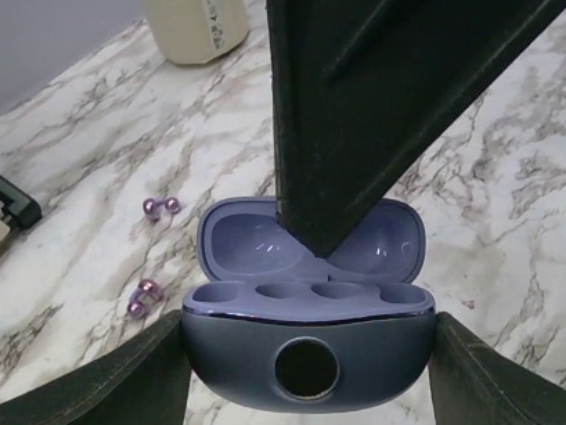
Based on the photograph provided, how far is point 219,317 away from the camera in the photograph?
0.127 m

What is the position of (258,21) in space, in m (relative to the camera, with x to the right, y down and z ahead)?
(-0.029, -0.232, 0.688)

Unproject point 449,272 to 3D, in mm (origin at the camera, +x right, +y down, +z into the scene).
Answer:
(111, 40, 351)

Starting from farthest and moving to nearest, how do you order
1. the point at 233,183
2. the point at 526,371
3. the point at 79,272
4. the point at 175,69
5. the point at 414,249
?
1. the point at 175,69
2. the point at 233,183
3. the point at 79,272
4. the point at 414,249
5. the point at 526,371

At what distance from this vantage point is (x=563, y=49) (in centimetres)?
49.5

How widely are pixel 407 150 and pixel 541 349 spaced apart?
0.788 ft

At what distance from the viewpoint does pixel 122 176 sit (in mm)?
527

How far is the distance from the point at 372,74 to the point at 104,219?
41.7cm

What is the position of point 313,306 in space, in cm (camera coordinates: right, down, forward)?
(0.7, 2.2, 12.8)

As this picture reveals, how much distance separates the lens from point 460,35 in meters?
0.104

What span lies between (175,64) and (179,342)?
0.572 metres

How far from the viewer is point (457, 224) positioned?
1.240 ft

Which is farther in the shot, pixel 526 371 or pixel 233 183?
pixel 233 183

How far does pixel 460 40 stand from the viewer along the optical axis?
0.341ft

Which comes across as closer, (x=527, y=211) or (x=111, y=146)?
(x=527, y=211)

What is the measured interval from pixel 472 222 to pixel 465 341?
0.277m

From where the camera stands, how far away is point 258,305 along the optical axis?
129 millimetres

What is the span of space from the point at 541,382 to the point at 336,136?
0.201ft

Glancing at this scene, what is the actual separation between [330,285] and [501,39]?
7.0cm

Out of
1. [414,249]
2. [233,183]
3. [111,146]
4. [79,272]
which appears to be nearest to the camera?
[414,249]

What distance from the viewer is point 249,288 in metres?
0.138

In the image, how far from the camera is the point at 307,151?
0.113 m

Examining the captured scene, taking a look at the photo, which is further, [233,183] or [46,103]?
[46,103]
